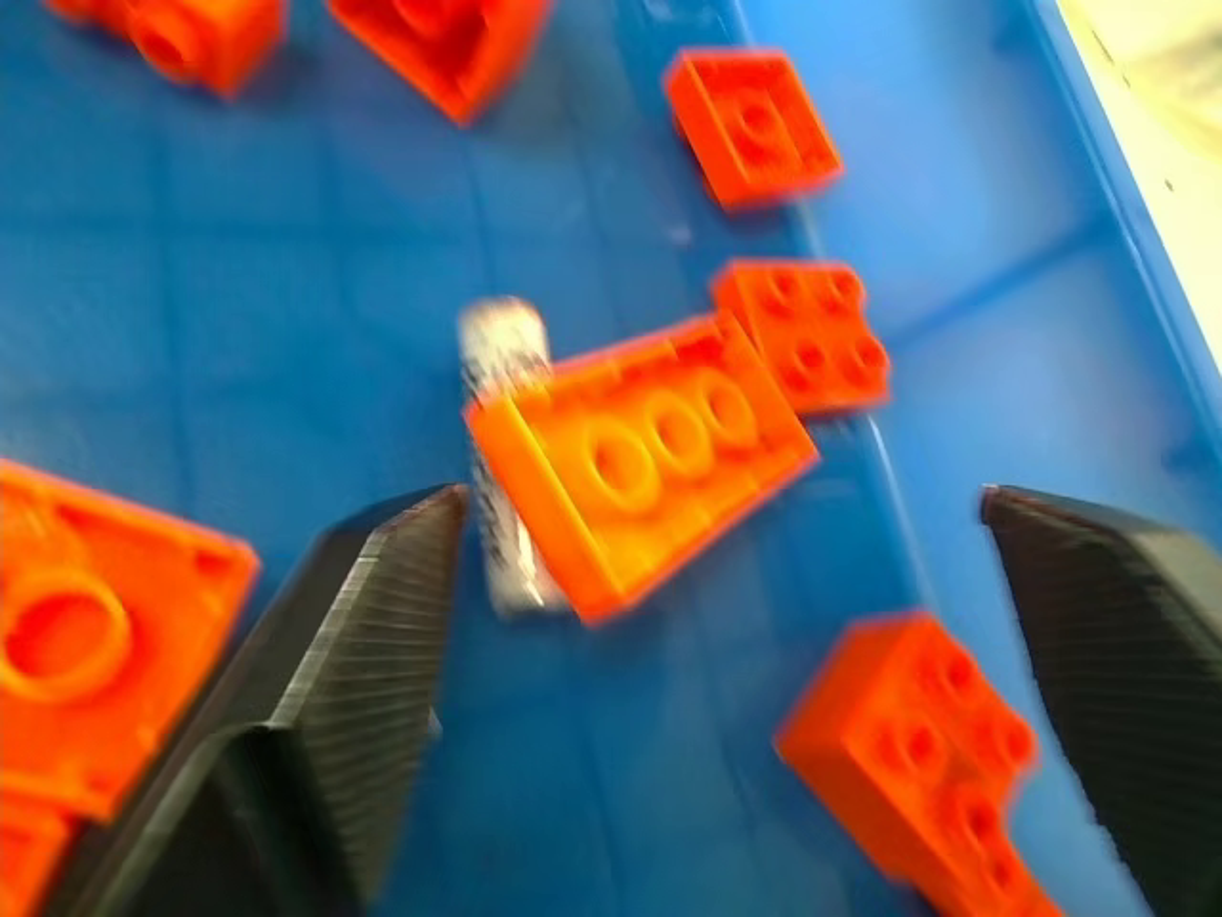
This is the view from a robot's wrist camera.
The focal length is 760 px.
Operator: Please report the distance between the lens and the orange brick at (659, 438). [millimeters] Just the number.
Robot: 115
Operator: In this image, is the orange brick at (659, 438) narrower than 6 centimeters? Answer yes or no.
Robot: Yes.
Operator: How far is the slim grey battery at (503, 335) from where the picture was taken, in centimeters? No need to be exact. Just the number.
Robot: 12
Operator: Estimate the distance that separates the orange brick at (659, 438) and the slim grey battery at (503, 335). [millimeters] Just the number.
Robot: 29
